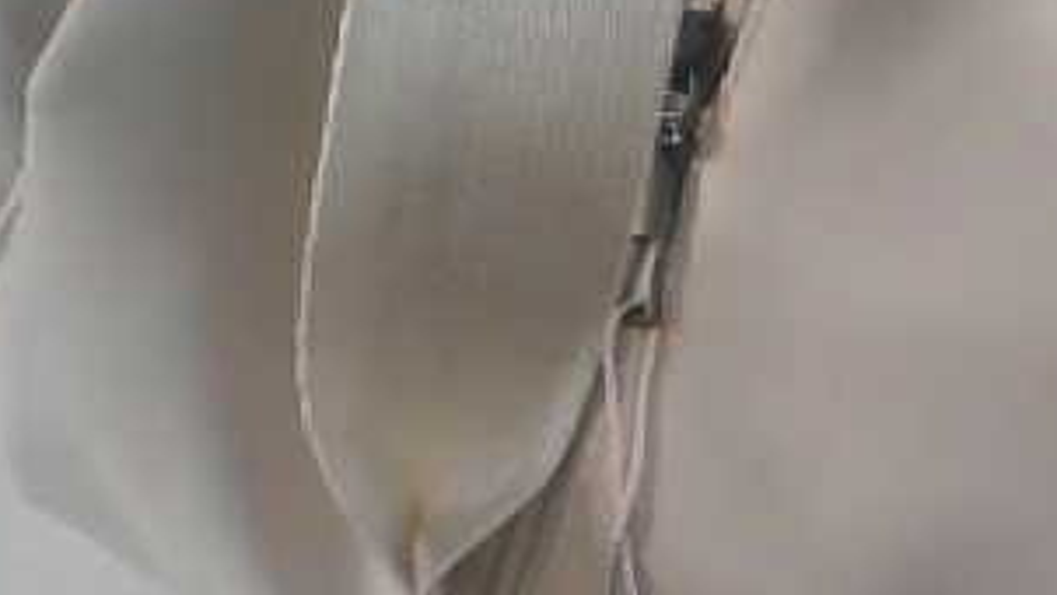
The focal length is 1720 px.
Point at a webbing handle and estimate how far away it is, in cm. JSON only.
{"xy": [512, 19], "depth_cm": 19.7}
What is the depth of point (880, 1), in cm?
20.4
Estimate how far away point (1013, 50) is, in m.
0.20
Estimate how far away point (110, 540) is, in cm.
23.9
